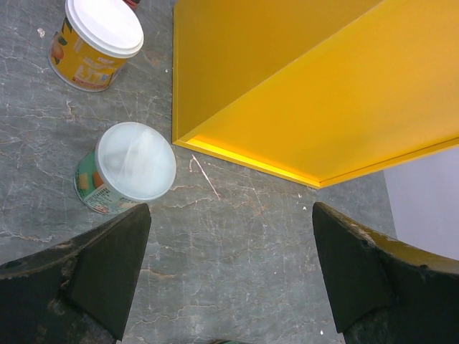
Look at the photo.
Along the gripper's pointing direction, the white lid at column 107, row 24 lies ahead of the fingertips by 7 in.
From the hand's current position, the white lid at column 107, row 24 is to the left.
